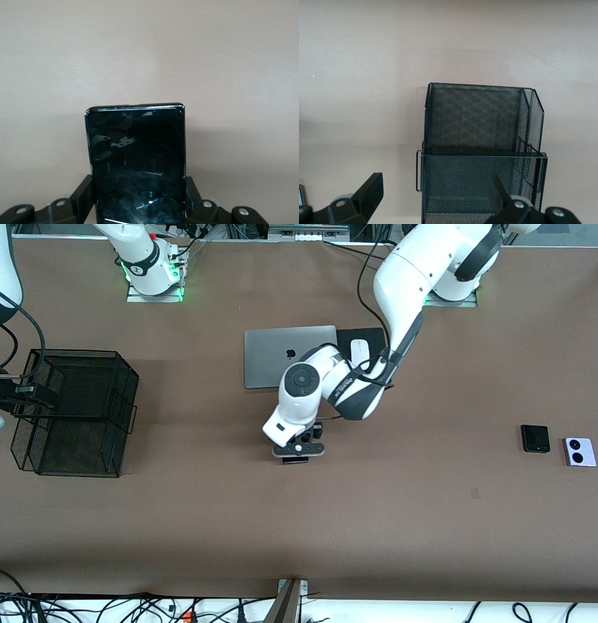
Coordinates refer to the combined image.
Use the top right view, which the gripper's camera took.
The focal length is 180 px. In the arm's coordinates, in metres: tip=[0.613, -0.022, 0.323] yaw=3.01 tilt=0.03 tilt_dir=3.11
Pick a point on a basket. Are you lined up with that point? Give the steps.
Basket: pixel (476, 140)
Spot straight below the gripper: (440, 121)
Error right in the image ≈ 0.097 m
Error up in the image ≈ -0.054 m
Image right, in the arm's axes = (cos(yaw), sin(yaw)) = (cos(3.01), sin(3.01)) = (-0.991, 0.131)
Image up, in the arm's axes = (-sin(yaw), cos(yaw)) = (-0.131, -0.991)
Move = error right × image right + error up × image up = 0.097 × (-0.991, 0.131) + (-0.054) × (-0.131, -0.991) = (-0.089, 0.066) m
New position = tip + move = (0.613, -0.022) + (-0.089, 0.066) = (0.524, 0.044) m
Distance to move = √((-0.089)² + 0.066²) = 0.111 m
Lined up (within 0.02 m)? 0.111 ≥ 0.02, so no
